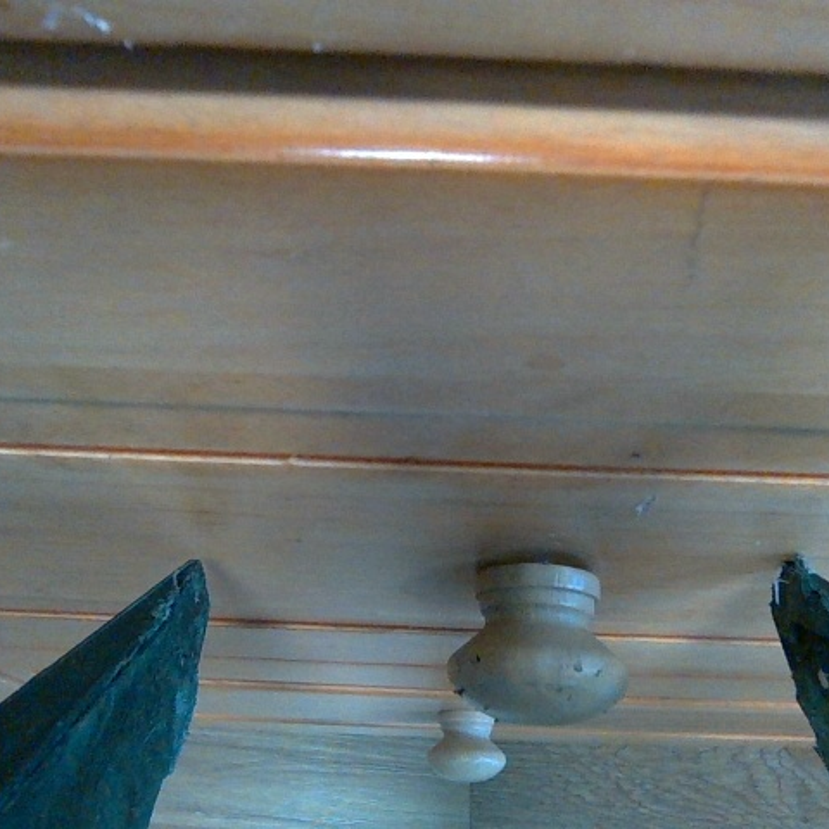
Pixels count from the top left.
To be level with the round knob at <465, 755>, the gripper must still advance 6 centimeters.
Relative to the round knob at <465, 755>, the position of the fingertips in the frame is higher.
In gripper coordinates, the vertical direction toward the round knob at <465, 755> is down.
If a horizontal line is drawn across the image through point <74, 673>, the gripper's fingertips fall above it.
